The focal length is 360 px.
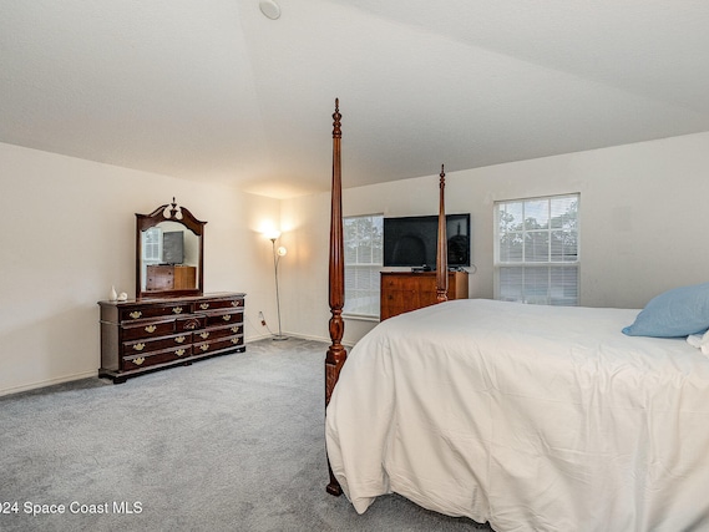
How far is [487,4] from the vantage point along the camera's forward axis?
6.34 feet

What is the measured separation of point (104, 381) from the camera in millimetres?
3856

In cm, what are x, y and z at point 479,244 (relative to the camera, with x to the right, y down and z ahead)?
(150, -25, 424)

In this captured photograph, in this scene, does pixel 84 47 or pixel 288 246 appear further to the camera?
pixel 288 246

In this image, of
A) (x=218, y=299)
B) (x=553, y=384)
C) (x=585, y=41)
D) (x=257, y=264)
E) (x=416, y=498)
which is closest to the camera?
(x=553, y=384)

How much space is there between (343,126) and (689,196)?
3.20 meters

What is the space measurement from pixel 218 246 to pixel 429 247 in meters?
3.02

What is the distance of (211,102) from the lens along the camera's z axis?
3.04 m

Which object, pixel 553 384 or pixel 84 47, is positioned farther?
pixel 84 47

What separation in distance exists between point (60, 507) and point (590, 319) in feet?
9.76

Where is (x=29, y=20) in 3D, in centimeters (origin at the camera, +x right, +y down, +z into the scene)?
(-190, -144, 220)

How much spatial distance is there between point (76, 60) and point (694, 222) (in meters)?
5.05

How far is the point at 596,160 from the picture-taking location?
3.51 meters

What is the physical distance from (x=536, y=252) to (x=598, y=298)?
767mm

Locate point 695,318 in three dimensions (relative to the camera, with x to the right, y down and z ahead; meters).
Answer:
(1.44, 0.22, 1.44)

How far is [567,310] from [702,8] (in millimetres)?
1807

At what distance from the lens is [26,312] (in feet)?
12.1

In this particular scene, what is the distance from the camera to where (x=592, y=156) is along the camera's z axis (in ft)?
11.6

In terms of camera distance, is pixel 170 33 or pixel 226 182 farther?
pixel 226 182

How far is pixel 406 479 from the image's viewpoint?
5.45 ft

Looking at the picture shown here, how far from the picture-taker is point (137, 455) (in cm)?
231

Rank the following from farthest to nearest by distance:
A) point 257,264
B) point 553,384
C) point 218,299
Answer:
point 257,264, point 218,299, point 553,384

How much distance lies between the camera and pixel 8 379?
11.7 feet
